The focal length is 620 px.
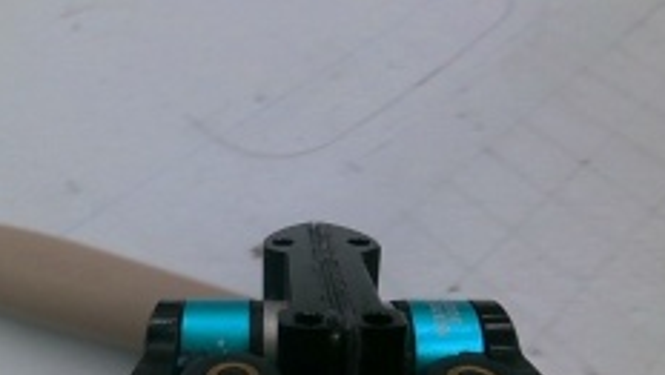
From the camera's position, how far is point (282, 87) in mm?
207

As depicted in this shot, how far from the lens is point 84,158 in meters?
0.177

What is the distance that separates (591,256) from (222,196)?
0.104 m

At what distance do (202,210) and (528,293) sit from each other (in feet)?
0.298

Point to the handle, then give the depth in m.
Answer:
[64, 287], 0.141 m

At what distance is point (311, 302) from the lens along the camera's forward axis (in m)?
0.077

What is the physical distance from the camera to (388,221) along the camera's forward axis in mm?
179

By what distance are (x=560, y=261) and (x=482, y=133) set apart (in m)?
0.049

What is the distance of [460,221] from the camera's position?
0.598ft

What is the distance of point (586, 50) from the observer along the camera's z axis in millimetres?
240

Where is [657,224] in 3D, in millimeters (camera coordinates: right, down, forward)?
(93, 11, 192)

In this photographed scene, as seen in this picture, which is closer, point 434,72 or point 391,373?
point 391,373

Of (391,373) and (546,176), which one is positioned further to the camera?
(546,176)

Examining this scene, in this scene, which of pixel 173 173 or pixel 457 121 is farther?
pixel 457 121

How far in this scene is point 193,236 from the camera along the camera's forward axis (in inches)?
6.53

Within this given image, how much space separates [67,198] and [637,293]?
6.22 inches

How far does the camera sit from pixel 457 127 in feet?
0.676

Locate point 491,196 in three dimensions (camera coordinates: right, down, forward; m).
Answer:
(0.046, 0.003, 0.190)
